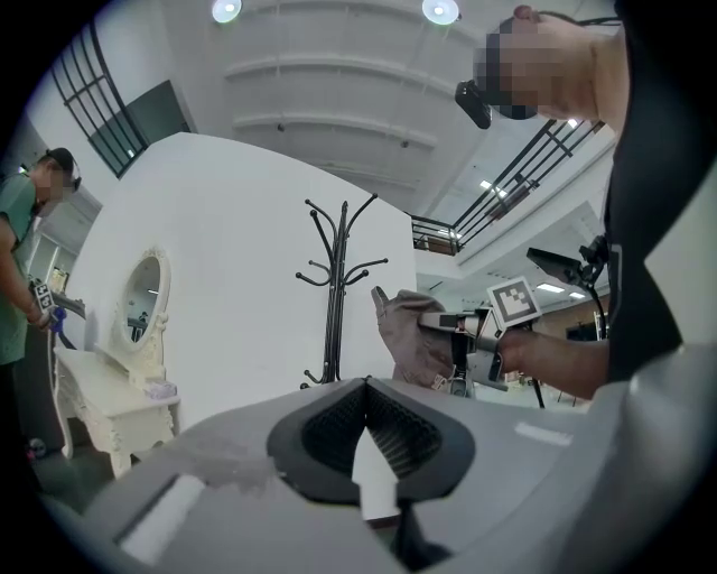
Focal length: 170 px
**Question:** Checking: how far is the spot at pixel (x=375, y=235) from my camera right now?
[a] 199.1 cm
[b] 101.8 cm
[c] 389.7 cm
**Answer:** b

**Question:** Has the spot at pixel (x=272, y=434) got more than 2 cm of space between it and the camera?
[a] No
[b] Yes
**Answer:** b

**Question:** Which one is more distant from the lens: the spot at pixel (x=215, y=219) or the spot at pixel (x=476, y=168)?
[a] the spot at pixel (x=476, y=168)
[b] the spot at pixel (x=215, y=219)
**Answer:** a

**Question:** What's the length of the vector from the spot at pixel (x=481, y=309) to the spot at pixel (x=251, y=216)?
[a] 122.3 cm
[b] 48.5 cm
[c] 77.0 cm
**Answer:** a

